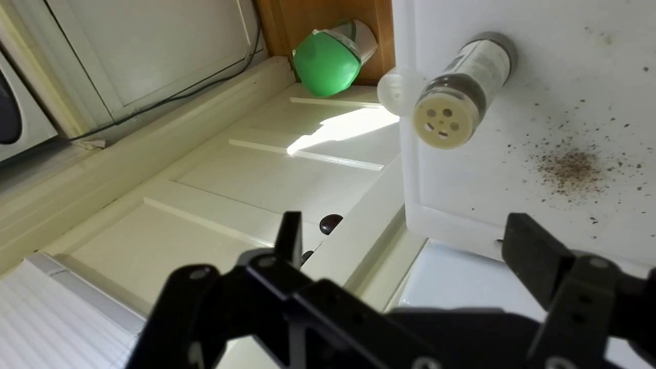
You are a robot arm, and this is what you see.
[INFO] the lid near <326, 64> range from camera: 4ft
